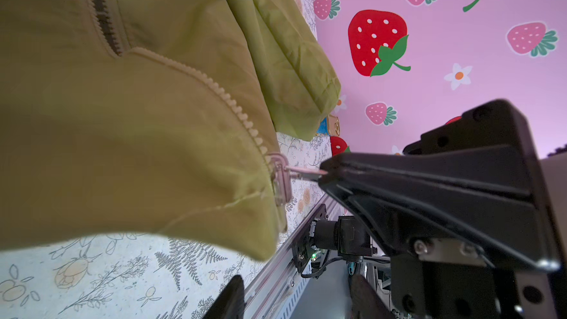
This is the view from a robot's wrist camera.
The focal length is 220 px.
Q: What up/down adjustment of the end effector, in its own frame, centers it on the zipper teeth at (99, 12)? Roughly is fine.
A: 0.11 metres up
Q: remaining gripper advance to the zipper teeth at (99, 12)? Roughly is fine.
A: 0.13 metres
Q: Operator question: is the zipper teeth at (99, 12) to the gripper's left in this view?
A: yes
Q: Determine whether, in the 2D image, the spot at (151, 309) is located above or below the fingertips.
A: below
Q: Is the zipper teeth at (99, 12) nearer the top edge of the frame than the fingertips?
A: yes
